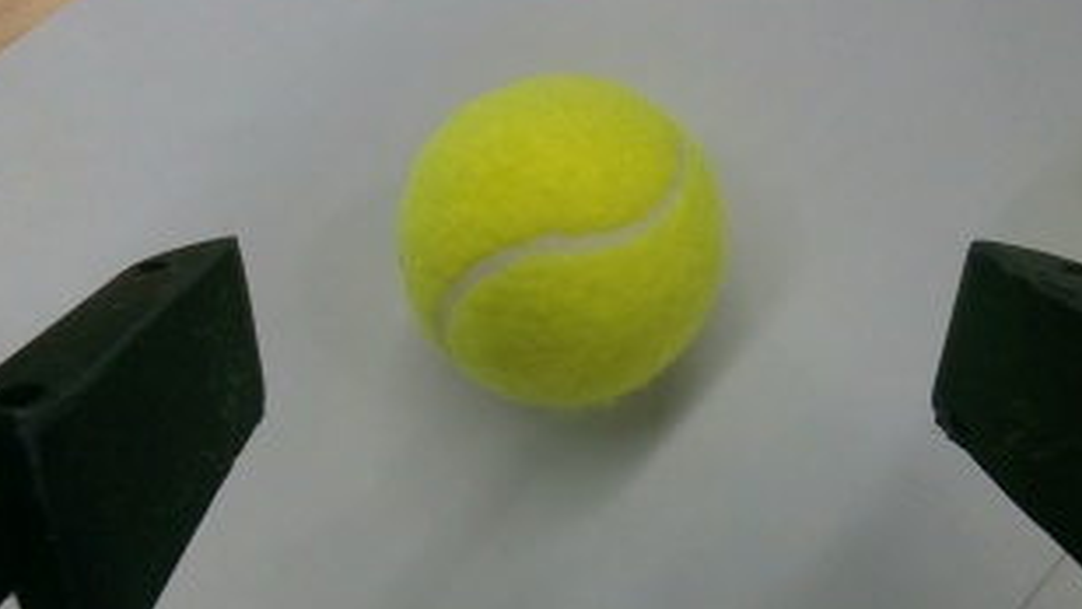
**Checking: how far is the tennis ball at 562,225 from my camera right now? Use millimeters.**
127 millimeters

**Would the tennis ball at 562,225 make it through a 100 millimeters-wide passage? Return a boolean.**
True

